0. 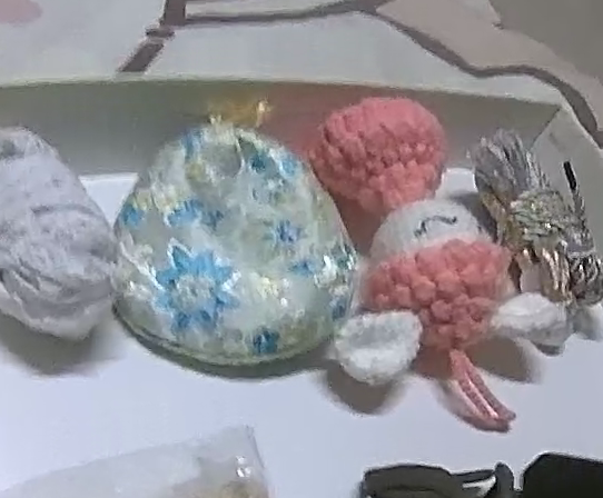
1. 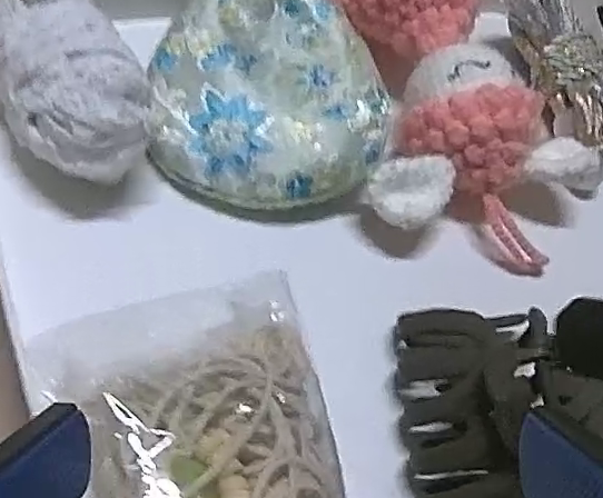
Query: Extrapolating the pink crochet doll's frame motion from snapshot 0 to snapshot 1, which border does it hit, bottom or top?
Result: Top.
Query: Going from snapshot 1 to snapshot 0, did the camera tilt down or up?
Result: Up.
